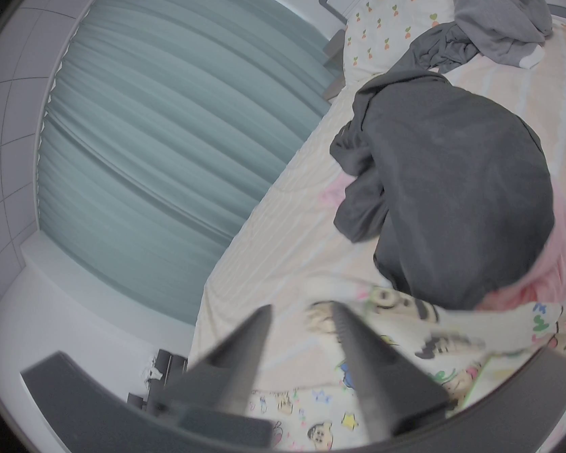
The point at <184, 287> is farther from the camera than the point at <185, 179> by 525 millimetres.
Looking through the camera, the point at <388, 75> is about 157 millimetres away.
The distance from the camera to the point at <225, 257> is 1113 millimetres.
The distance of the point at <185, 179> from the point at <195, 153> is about 213 millimetres.
